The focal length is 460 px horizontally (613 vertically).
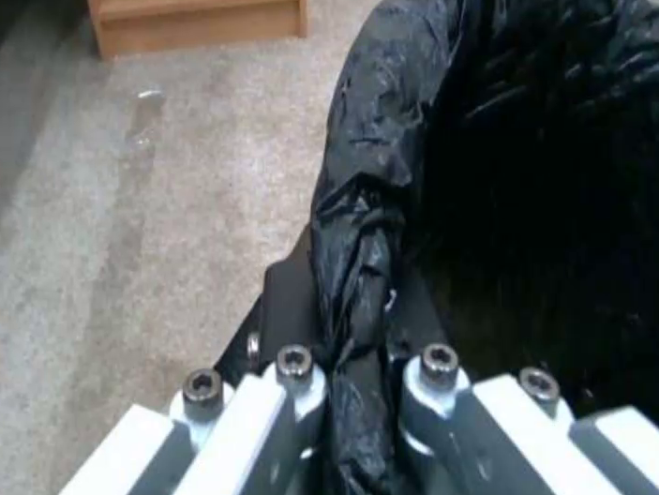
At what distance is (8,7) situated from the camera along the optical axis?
1.008m

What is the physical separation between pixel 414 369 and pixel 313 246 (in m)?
0.033

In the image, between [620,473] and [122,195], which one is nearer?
[620,473]

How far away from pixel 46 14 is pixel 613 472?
3.957ft

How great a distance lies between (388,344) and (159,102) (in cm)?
76.3

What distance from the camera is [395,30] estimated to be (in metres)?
0.133

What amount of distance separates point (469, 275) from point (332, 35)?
782 millimetres

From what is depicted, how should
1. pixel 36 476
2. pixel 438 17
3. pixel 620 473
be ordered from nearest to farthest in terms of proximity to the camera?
1. pixel 620 473
2. pixel 438 17
3. pixel 36 476

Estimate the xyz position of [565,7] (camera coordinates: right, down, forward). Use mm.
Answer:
(80, -61, 162)

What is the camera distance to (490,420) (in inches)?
3.08

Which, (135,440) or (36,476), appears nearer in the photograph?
(135,440)

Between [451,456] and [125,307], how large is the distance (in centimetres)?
49.6

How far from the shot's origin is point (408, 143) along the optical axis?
119mm

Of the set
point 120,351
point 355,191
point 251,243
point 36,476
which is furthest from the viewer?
point 251,243

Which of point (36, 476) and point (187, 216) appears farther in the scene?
point (187, 216)

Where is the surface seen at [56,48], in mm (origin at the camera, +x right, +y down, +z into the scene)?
(-553, -303, 891)

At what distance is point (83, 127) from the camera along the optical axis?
2.374ft

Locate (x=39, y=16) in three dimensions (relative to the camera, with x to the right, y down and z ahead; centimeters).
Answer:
(-64.8, -38.9, 98.1)

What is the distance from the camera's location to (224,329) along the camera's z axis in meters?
0.496

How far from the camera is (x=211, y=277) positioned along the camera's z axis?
1.773 ft

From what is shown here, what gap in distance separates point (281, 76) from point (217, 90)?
116 mm

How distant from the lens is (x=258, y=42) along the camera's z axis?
35.36 inches

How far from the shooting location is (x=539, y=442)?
73mm
